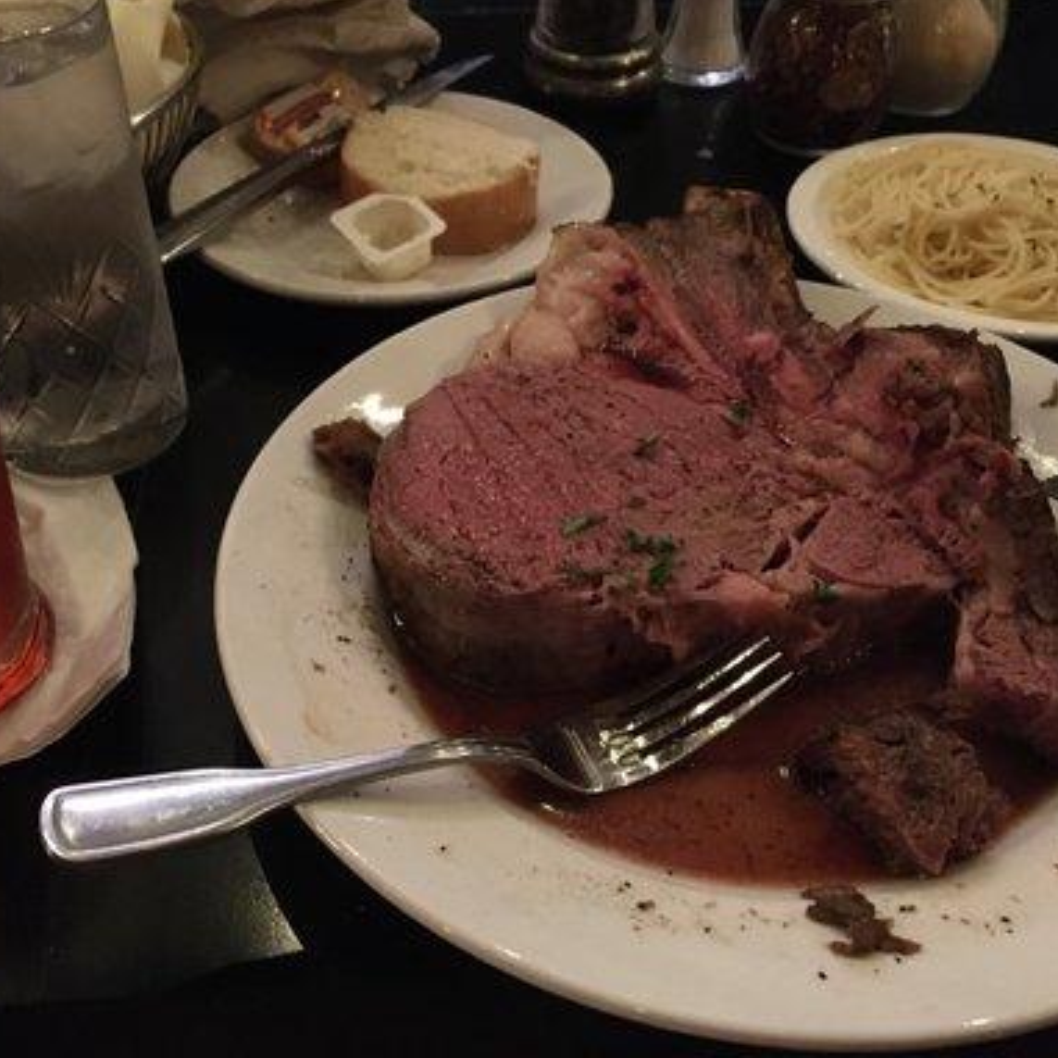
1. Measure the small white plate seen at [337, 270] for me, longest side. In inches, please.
6.2 inches
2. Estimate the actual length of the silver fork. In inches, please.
7.6 inches
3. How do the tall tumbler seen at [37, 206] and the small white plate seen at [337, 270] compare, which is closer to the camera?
the tall tumbler
